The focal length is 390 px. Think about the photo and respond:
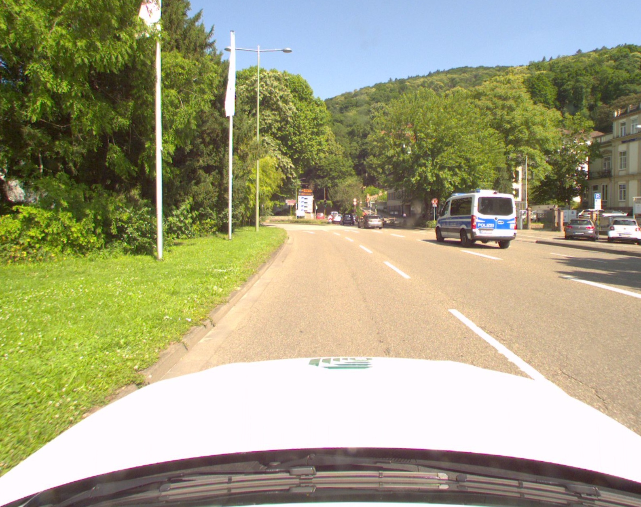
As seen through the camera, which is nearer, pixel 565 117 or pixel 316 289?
pixel 316 289

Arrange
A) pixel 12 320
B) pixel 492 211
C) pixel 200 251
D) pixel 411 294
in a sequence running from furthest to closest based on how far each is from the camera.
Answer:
1. pixel 492 211
2. pixel 200 251
3. pixel 411 294
4. pixel 12 320

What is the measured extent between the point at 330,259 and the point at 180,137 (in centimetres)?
653

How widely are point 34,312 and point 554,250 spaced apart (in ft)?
57.0

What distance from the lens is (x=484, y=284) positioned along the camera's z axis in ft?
26.1

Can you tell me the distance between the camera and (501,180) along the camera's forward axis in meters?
47.4

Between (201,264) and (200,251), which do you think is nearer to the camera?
(201,264)

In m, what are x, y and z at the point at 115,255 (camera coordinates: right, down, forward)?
(-5.70, 0.02, 11.26)

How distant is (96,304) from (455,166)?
3974cm

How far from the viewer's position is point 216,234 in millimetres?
21489

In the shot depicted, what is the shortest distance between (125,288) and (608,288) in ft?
29.0

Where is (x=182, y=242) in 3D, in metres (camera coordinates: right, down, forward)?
(-6.07, -0.51, 17.65)

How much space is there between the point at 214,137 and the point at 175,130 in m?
6.71

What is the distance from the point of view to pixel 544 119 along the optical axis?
4959cm

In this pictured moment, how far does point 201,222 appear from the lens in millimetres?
20603

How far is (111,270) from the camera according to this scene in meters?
9.29

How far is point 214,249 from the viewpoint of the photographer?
14.0 metres

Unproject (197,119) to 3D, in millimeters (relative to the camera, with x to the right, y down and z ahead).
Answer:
(-3947, -4257, 12339)

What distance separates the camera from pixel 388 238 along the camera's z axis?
73.0ft

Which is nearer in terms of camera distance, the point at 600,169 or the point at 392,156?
the point at 392,156

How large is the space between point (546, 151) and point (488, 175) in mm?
27129

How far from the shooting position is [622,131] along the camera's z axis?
48.7 m

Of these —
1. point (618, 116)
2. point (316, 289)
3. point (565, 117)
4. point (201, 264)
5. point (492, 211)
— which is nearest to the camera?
point (316, 289)
